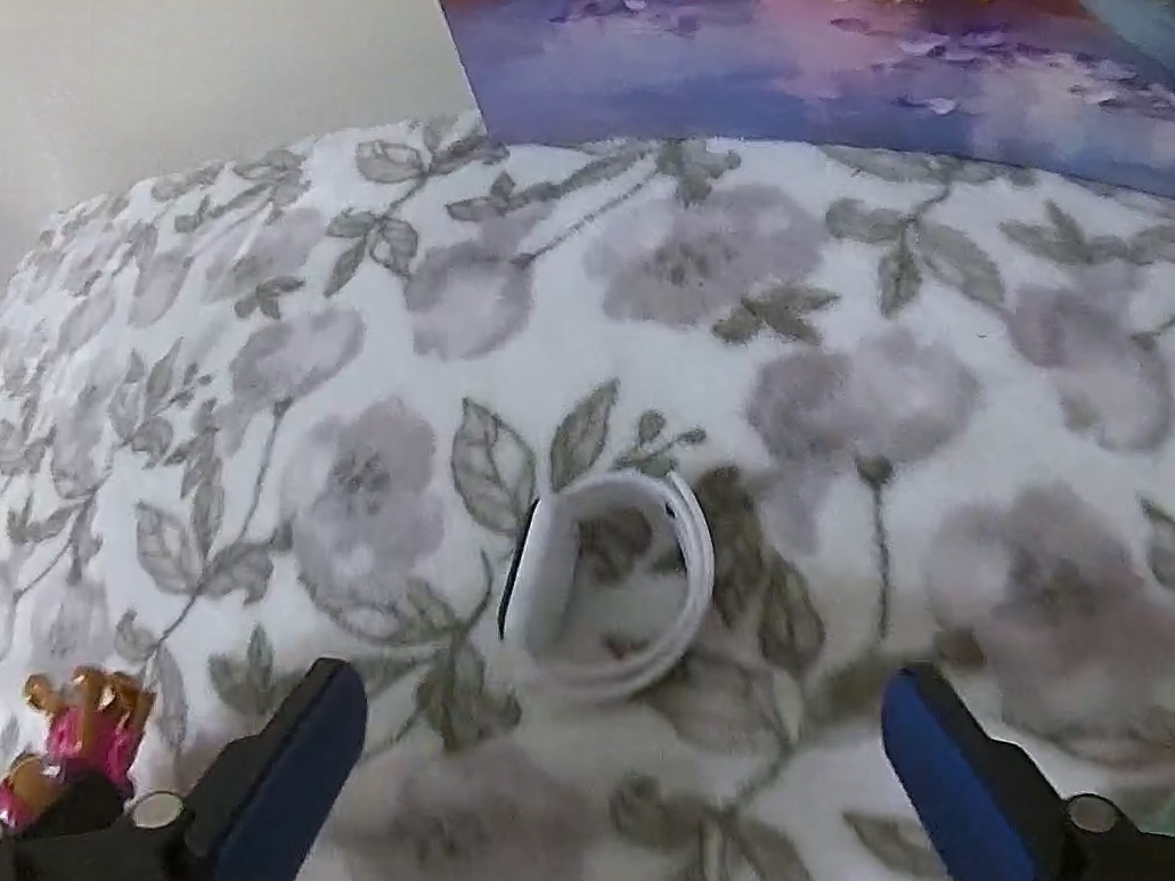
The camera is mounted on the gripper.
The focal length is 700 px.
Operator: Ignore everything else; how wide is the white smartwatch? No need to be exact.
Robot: 5 cm
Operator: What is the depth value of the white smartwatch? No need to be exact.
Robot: 16 cm
